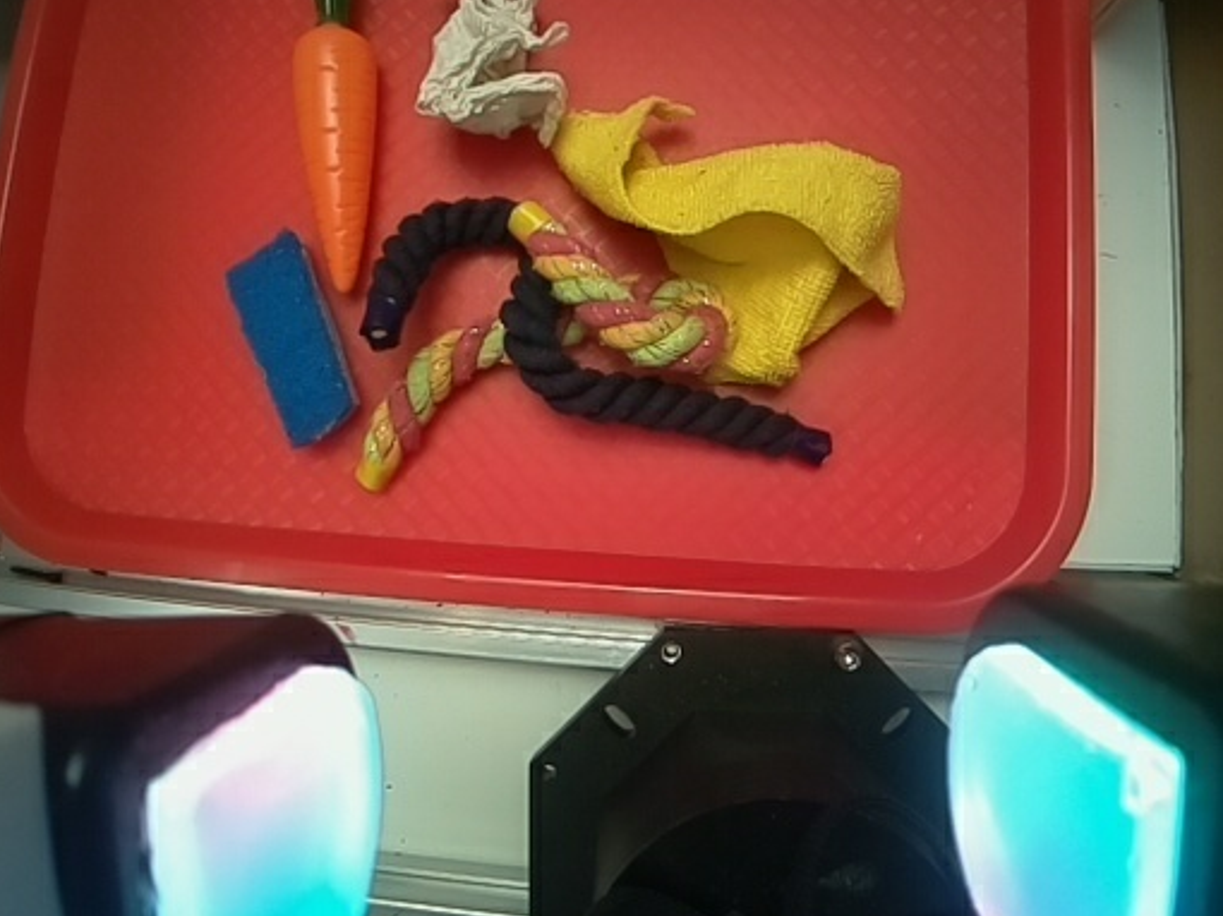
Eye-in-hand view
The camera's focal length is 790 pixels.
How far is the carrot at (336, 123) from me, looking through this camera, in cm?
28.7 cm.
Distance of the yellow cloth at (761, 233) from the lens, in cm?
26.3 cm.
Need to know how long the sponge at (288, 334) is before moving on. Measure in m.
0.074 m.
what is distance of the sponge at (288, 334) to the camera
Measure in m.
0.288 m.
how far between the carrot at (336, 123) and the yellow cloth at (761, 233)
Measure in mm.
160 mm.
